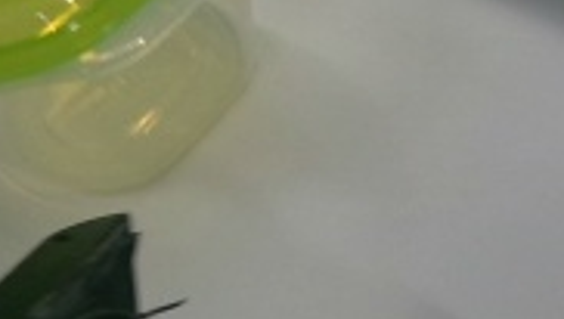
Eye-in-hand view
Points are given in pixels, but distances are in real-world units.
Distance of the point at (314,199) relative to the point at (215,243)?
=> 1.0 in
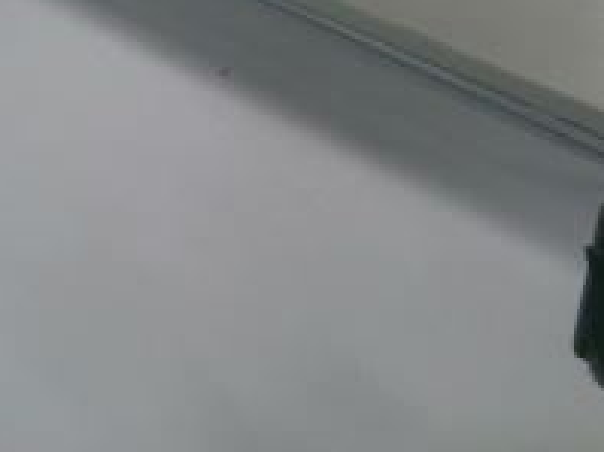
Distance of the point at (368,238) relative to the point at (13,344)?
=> 4.3 in
